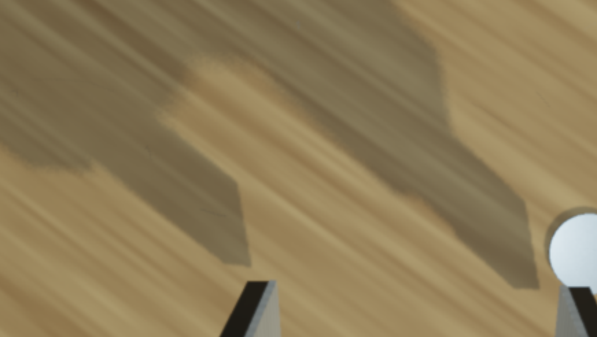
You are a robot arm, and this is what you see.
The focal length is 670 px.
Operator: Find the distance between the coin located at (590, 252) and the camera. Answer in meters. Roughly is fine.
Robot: 0.15 m.
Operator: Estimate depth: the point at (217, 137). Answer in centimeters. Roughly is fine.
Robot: 18 cm.
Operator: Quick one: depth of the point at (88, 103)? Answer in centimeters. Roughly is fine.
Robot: 19 cm.
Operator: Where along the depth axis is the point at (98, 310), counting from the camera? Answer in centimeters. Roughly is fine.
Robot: 18 cm.
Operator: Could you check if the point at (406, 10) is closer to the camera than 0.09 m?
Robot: Nope.
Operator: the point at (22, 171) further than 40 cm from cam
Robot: Nope.
